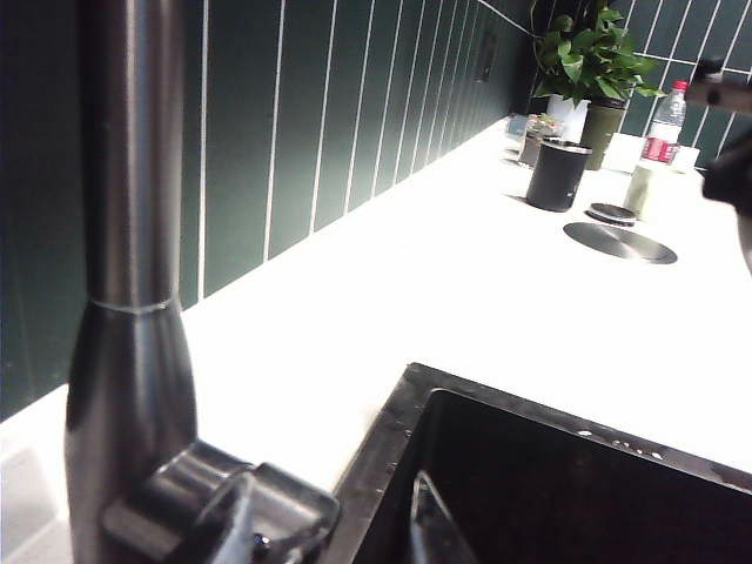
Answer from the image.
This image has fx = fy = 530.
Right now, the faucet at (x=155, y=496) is 9.7 centimetres from the gripper tips.
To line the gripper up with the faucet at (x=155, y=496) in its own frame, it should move 6.2 centimetres left and 5.8 centimetres down.
